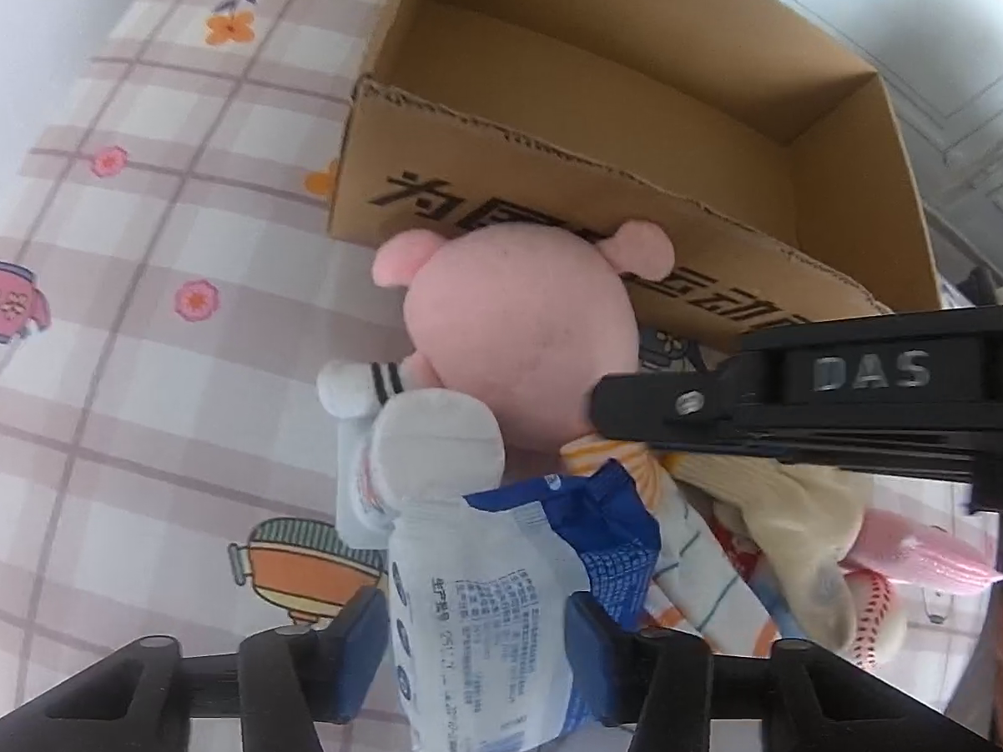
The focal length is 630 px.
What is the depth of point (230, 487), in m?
0.244
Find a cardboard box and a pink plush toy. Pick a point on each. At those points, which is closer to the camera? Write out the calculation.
Cardboard box: pixel (569, 67), depth ≈ 34.4 cm
Pink plush toy: pixel (518, 316), depth ≈ 22.2 cm
Depths: 22.2 < 34.4
Closer to the camera: pink plush toy
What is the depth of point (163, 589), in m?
0.227
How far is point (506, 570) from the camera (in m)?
0.171
